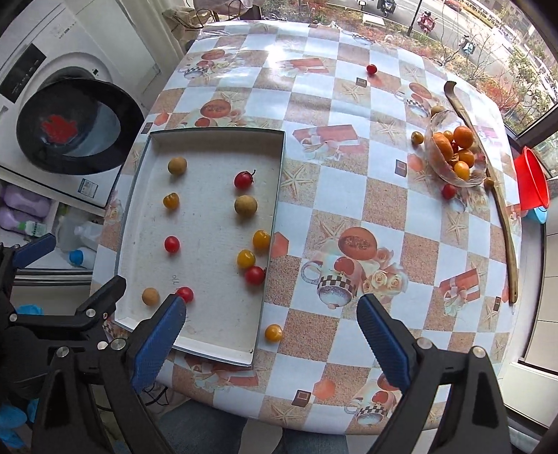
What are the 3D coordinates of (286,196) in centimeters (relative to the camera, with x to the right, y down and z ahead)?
(1.0, -4.0, 29.2)

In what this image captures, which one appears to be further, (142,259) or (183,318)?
(142,259)

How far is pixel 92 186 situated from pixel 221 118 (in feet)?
2.853

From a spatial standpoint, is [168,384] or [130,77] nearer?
[168,384]

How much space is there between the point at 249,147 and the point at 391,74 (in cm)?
33.2

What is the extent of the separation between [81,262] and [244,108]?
33.75 inches

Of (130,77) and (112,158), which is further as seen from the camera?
(130,77)

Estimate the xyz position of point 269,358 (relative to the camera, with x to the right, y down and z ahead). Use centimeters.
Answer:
(-1.1, 16.9, 25.3)

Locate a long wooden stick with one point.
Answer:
(495, 190)

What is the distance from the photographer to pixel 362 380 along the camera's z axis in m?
0.239

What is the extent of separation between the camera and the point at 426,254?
26.8 centimetres

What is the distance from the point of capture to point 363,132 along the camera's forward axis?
0.306 meters

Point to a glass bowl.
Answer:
(434, 126)

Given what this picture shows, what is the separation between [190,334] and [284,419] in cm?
17.9

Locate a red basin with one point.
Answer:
(531, 179)

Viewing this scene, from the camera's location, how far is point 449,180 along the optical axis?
26.1 cm

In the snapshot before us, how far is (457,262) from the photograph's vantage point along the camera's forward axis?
0.262m

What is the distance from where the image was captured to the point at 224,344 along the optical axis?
0.842 feet

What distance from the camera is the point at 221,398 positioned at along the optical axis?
237 mm

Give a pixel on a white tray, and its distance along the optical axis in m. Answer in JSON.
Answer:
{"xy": [208, 235], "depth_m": 0.282}

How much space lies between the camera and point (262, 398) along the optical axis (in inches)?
9.27
